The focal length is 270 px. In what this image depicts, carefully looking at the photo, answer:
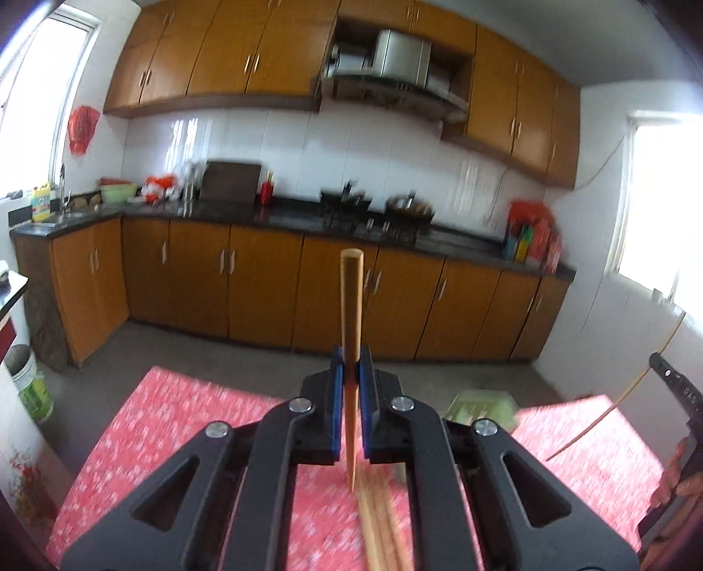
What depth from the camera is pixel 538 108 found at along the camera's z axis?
1252mm

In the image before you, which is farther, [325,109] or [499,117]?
[325,109]

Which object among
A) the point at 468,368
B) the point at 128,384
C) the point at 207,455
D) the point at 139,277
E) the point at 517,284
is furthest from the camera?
the point at 468,368

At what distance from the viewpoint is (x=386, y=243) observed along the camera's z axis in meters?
1.34

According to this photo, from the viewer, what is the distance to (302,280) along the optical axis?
53.98 inches

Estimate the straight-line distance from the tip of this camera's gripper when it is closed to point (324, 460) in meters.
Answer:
0.07

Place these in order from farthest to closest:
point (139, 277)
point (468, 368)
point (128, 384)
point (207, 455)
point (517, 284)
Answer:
point (468, 368), point (517, 284), point (139, 277), point (128, 384), point (207, 455)

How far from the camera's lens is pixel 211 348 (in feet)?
4.61

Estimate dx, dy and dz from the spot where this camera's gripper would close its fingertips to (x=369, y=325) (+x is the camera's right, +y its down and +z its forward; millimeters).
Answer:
(108, 184, 1382)

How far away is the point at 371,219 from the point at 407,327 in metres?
0.67

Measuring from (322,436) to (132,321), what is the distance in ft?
6.42

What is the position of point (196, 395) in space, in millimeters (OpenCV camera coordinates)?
(-267, 188, 385)

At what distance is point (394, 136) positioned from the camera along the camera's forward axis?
1.65m

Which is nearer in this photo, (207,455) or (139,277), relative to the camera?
(207,455)

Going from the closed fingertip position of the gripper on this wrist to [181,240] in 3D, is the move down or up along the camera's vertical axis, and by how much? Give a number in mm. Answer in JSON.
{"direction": "up", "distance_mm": 280}

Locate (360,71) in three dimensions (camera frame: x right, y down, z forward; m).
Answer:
(0.052, -1.131, 1.085)

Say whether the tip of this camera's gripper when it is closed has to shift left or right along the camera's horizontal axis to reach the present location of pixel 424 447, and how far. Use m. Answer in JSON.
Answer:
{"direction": "right", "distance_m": 0.018}

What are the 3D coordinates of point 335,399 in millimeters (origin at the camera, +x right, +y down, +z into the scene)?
(-5, 35, 79)

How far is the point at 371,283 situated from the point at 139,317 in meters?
1.51

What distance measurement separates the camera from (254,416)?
0.38 meters

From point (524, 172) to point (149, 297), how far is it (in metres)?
2.82

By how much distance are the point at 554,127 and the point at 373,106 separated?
1.38 m

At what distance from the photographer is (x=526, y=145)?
136.1 centimetres

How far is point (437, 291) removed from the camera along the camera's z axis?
4.808 ft

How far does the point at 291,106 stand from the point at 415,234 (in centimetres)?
113.9

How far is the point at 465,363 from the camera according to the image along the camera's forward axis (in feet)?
5.74

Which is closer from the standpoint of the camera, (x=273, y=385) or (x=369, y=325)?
(x=273, y=385)
